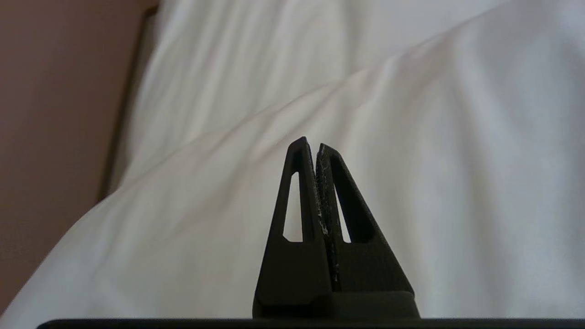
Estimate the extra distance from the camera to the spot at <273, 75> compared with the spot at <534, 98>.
254 mm.
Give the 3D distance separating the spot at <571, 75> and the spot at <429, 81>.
102 mm.
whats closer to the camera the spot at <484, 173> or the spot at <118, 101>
The spot at <484, 173>.
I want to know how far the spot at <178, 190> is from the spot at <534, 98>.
316 mm.
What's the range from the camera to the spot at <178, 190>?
277 mm.
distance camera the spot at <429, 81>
270 mm.
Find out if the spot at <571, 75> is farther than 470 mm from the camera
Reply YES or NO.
NO.
